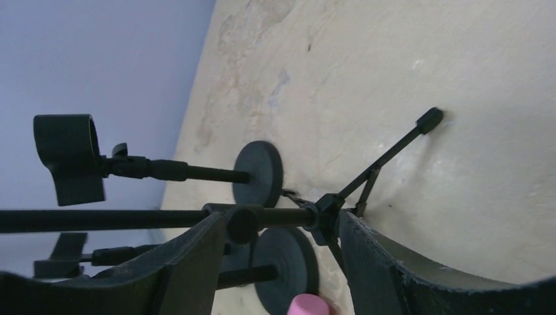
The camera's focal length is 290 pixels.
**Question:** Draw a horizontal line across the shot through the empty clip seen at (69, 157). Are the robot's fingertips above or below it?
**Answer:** below

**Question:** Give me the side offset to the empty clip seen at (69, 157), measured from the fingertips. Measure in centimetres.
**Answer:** 18.8 to the left

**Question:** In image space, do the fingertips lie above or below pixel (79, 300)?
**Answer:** above

